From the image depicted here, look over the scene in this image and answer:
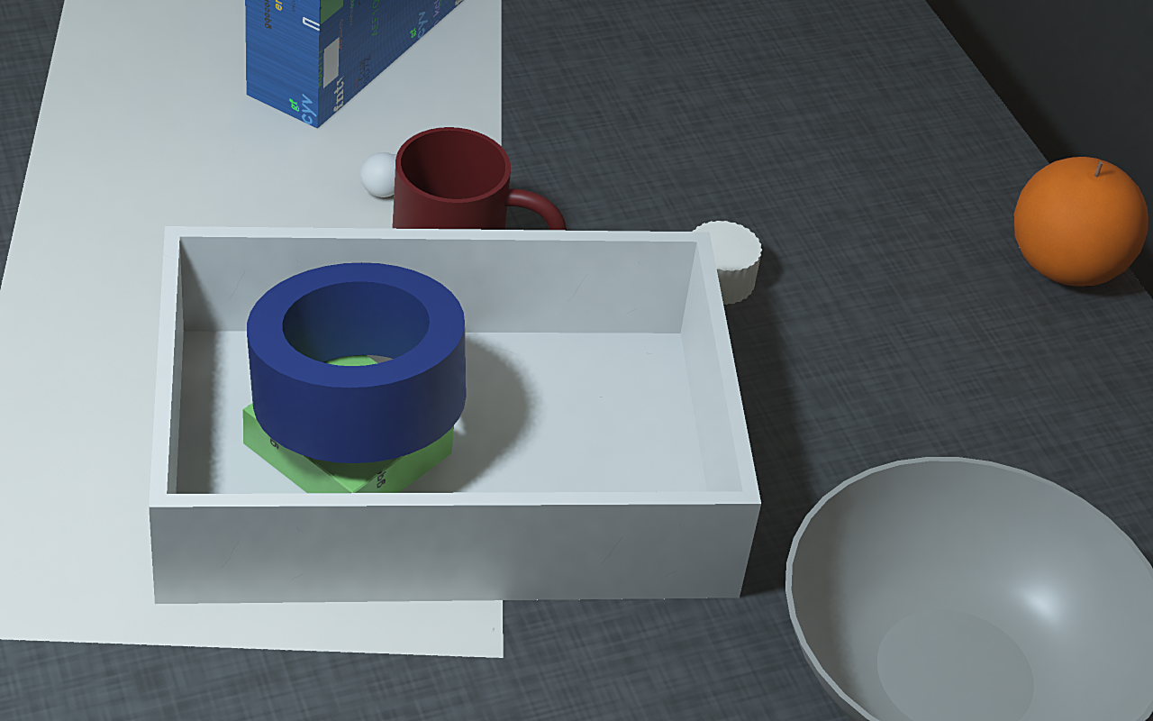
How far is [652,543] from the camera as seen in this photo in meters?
1.136

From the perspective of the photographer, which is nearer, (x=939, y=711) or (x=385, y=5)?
(x=939, y=711)

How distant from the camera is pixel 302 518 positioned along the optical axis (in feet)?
3.605

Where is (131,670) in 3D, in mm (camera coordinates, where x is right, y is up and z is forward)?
(-219, -152, 1106)

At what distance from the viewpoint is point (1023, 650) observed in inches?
45.79

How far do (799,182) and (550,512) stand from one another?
1.268ft

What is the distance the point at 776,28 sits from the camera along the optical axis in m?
1.525

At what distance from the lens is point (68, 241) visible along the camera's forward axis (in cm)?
131.4

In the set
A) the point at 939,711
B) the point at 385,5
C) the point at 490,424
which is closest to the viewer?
the point at 939,711

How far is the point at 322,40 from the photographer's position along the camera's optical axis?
135.9cm

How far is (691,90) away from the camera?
1.469m

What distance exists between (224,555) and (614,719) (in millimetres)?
209

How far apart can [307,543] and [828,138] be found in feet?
1.651

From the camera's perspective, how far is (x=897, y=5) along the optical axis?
1.556 meters

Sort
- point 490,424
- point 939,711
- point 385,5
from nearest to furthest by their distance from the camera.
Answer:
point 939,711 < point 490,424 < point 385,5

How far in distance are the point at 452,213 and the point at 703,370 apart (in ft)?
0.542

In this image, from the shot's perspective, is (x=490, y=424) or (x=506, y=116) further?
(x=506, y=116)

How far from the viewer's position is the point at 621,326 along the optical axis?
1.296 m

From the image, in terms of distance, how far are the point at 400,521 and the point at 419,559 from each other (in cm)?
3.1

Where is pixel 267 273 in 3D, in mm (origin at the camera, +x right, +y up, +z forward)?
(-170, 48, 1242)

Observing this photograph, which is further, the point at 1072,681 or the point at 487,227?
the point at 487,227

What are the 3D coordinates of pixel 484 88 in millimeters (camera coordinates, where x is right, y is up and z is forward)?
(-59, 175, 1449)

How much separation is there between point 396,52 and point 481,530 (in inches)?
17.62
